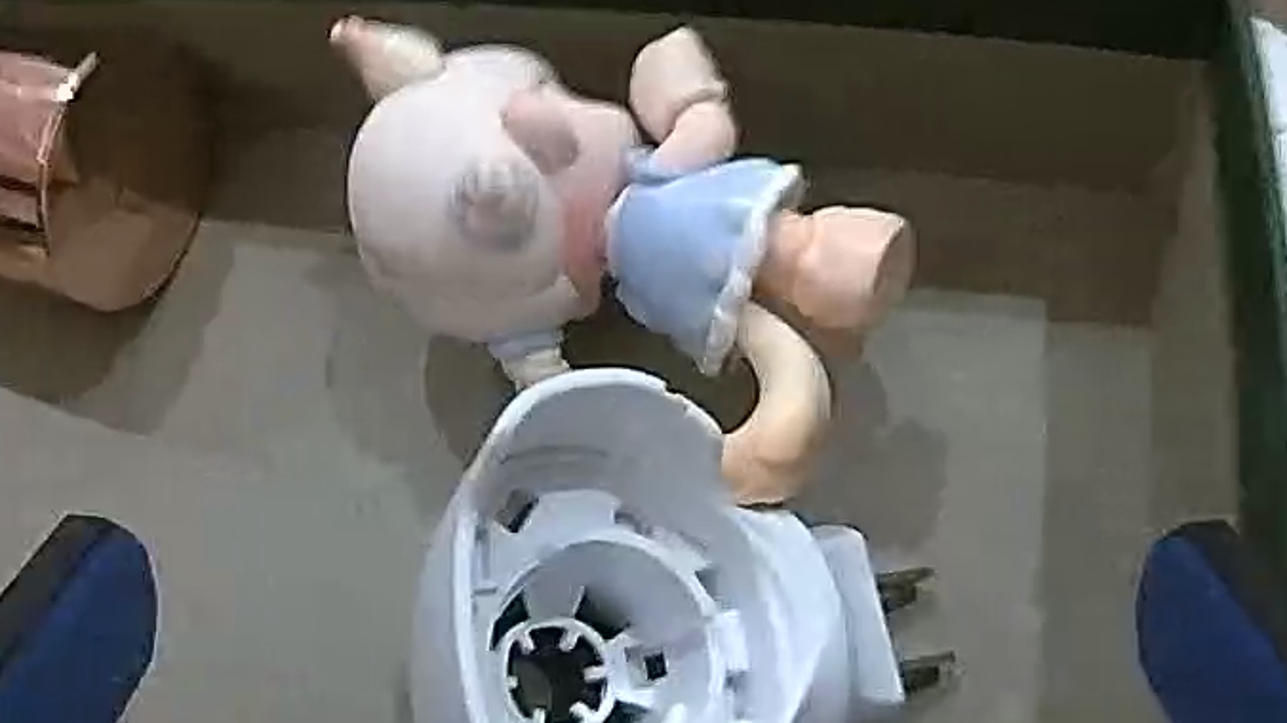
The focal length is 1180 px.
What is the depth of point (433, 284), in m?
0.156
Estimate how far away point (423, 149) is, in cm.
15.2
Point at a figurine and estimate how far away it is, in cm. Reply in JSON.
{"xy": [495, 196], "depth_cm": 14.7}
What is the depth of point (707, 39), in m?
0.169
